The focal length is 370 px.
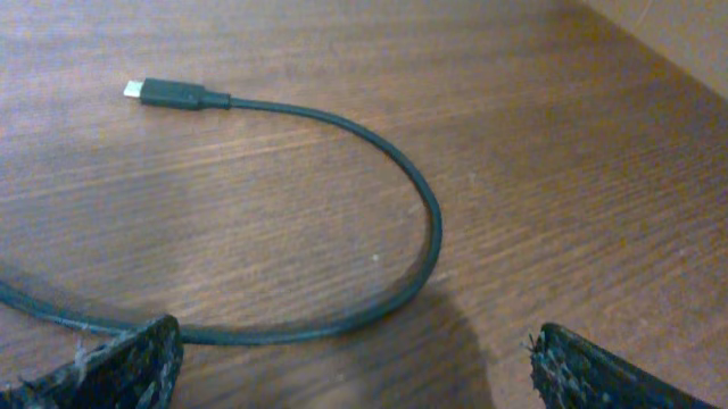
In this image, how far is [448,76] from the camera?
205 millimetres

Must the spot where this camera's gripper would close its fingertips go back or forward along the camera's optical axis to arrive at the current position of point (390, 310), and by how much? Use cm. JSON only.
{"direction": "forward", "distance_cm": 2.0}

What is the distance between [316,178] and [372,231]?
3.1 centimetres

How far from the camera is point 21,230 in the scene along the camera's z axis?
0.111 metres

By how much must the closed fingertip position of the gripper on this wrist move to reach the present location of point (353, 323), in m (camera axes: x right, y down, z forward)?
(-0.002, 0.001, 0.015)

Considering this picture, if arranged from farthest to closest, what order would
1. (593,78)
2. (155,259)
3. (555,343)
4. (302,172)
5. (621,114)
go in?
(593,78), (621,114), (302,172), (155,259), (555,343)

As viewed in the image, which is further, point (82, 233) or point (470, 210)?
point (470, 210)

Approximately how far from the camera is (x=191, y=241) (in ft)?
0.389

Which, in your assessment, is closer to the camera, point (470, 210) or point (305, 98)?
point (470, 210)

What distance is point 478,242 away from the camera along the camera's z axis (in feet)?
0.453

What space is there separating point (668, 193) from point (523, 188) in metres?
0.078

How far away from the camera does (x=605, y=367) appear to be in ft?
0.225

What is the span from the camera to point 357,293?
11.7 centimetres

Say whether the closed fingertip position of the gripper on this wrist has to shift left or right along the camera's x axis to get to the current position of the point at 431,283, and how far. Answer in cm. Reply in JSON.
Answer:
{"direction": "right", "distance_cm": 2.4}

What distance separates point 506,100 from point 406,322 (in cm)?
14.2

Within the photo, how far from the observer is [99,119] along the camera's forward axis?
143 mm

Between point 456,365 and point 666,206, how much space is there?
137 mm

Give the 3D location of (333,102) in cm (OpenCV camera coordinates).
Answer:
(-1.3, -4.7, 17.3)

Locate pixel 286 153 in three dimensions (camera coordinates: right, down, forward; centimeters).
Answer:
(-3.0, -2.0, 14.8)

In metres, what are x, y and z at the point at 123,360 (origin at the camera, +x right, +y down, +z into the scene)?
(-0.047, 0.031, 0.072)

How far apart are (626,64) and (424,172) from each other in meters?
0.205

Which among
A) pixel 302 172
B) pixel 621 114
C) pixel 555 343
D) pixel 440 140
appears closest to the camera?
pixel 555 343

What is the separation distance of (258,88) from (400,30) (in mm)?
107

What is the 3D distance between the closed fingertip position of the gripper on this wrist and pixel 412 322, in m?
0.026

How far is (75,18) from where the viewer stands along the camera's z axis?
178 millimetres

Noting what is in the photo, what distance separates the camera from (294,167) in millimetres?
145

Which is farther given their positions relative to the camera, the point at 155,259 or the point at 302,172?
the point at 302,172
